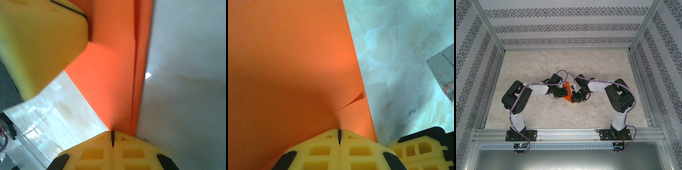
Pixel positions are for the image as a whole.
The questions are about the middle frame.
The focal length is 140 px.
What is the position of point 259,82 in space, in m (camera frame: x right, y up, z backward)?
(-0.035, 0.002, -0.061)

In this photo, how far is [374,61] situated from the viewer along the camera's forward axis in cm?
10.3

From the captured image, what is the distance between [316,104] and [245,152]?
0.040 meters

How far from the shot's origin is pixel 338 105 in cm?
9.0

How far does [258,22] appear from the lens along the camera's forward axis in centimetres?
5.7

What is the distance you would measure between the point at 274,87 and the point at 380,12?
3.36 inches

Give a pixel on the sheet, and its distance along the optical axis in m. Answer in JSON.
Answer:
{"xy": [288, 70], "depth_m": 0.067}

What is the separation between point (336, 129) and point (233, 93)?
0.194 ft

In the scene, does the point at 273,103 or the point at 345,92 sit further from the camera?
the point at 345,92

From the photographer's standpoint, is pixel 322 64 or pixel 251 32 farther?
pixel 322 64

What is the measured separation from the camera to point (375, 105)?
11.4 cm

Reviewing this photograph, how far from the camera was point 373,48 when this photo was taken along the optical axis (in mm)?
100

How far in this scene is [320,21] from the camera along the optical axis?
7.3 cm

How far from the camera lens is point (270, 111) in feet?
0.216

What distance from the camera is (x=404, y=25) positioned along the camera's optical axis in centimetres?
11.5

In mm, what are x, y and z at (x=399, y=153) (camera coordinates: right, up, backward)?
(54, -59, -122)

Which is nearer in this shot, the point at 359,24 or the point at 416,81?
the point at 359,24

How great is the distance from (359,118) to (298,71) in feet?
0.193
